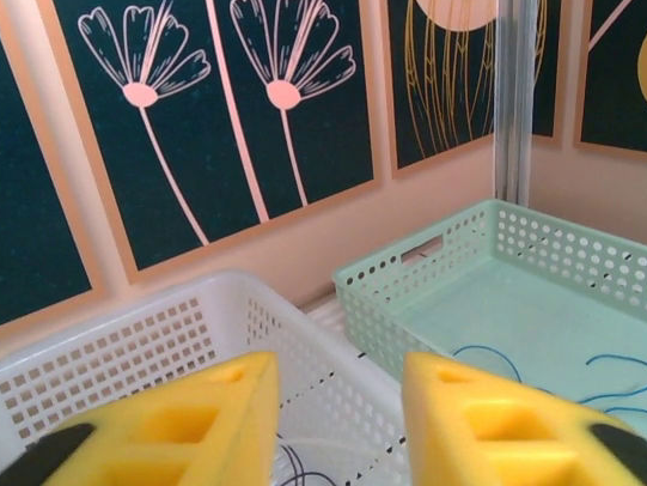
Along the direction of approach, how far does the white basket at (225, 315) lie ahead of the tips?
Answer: 0.286 m.
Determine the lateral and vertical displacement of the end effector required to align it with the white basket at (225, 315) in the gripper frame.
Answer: 0.106 m to the left; 0.225 m down.
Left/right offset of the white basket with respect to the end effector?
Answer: 0.106 m to the left.
